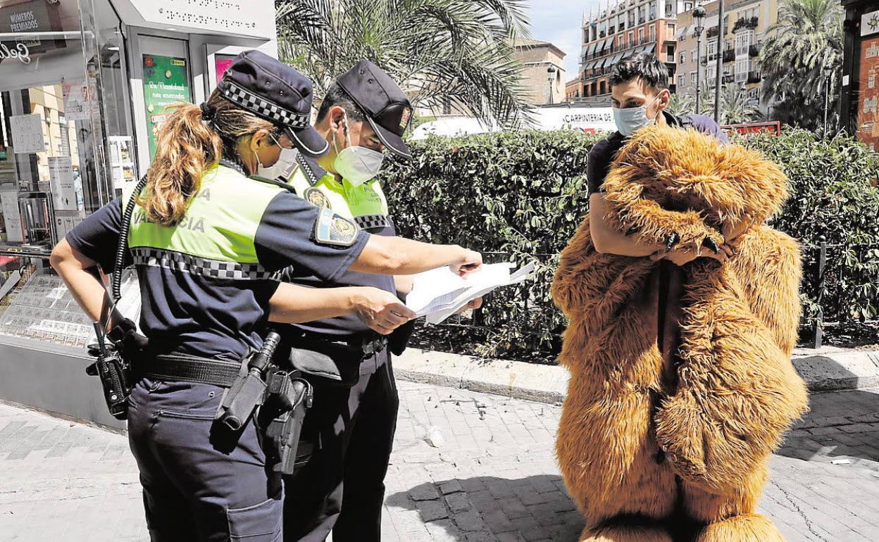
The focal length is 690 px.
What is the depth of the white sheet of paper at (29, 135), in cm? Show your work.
Edge pixels: (27, 114), (27, 154)
True size: about 29.2 cm
Size in the image = 154 - 114 = 40 px
Depth = focal length * true size / size in the image = 690 * 29.2 / 40 = 503.7 cm
